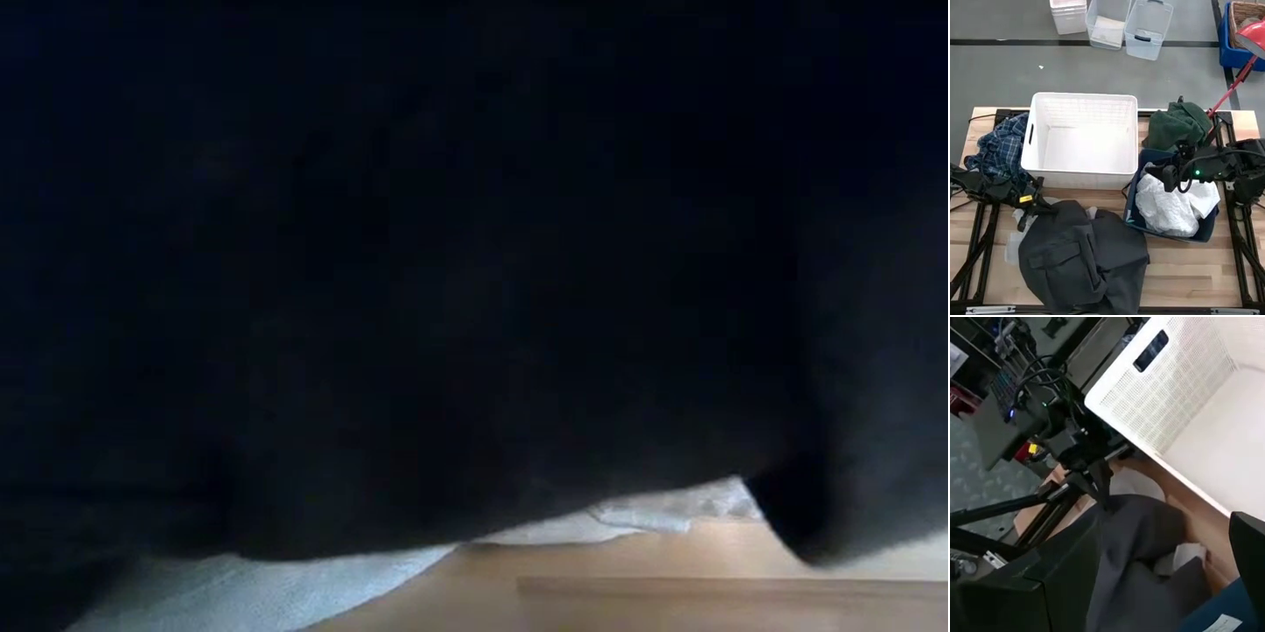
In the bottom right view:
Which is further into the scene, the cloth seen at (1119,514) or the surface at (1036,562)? The cloth seen at (1119,514) is the farther one.
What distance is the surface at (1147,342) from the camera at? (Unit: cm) Around 49.6 centimeters.
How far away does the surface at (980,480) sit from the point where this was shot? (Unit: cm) Estimated at 267.8 centimeters.
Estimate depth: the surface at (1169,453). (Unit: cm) Depth: 59.1 centimeters.
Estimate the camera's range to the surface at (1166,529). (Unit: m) About 0.445 meters from the camera.
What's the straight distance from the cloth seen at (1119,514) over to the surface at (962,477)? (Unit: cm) They're about 247.1 centimeters apart.
